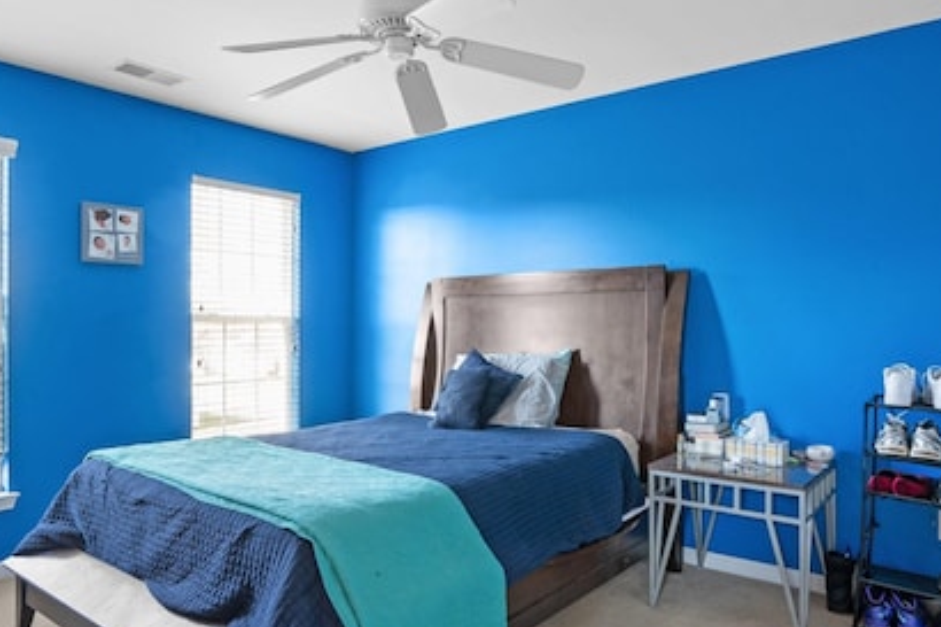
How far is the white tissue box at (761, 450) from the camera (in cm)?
319.4
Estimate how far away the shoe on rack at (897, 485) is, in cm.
297.1
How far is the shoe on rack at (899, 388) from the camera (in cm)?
297.3
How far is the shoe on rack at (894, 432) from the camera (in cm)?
296.1
